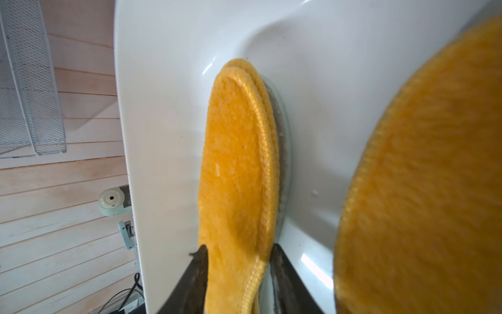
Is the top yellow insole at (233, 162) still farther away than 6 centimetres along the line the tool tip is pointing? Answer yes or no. No.
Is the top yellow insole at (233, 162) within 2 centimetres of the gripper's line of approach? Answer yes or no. No.
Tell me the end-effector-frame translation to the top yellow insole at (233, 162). 0.5 centimetres left, 3.8 centimetres up and 2.7 centimetres forward.
